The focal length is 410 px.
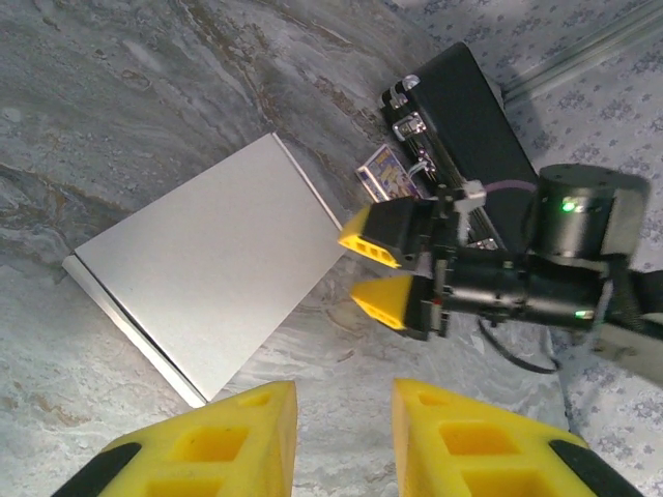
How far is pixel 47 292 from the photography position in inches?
10.04

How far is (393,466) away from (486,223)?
0.32 metres

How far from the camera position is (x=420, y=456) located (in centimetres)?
6.3

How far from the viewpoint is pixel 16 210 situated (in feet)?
0.84

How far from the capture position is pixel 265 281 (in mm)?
355

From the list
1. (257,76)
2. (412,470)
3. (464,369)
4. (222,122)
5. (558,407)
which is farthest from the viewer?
(558,407)

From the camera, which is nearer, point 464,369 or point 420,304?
point 420,304

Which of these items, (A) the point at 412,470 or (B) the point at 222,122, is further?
(B) the point at 222,122

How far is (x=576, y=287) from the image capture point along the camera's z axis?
0.968ft

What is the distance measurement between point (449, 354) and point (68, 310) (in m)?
0.41

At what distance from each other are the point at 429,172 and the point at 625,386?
1.684 ft

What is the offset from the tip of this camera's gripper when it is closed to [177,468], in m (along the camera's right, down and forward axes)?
(-0.024, -0.003, -0.035)

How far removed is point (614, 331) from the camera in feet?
0.89

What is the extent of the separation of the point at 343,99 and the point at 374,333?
0.917 ft

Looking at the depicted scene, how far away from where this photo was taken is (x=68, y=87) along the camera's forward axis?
0.29 meters

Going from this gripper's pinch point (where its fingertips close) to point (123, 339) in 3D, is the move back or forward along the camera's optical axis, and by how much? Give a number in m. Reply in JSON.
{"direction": "forward", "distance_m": 0.184}

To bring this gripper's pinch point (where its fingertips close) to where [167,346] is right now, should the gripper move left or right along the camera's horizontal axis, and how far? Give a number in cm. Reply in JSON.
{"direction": "left", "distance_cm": 12.3}

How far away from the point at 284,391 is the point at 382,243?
23.3 centimetres

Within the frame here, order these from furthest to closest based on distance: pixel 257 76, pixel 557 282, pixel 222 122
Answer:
pixel 257 76
pixel 222 122
pixel 557 282

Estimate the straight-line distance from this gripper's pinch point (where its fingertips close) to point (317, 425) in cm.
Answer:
29.2

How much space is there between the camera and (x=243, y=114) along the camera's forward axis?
1.280 ft

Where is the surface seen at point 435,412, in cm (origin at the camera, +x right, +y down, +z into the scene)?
(1.8, 2.9, 7.2)

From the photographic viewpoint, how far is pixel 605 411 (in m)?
0.69

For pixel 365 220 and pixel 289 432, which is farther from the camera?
pixel 365 220

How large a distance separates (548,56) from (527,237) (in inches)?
26.70

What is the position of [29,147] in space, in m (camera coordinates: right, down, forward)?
(-0.205, -0.068, 0.268)

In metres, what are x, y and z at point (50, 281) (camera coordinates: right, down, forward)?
(-0.183, 0.020, 0.257)
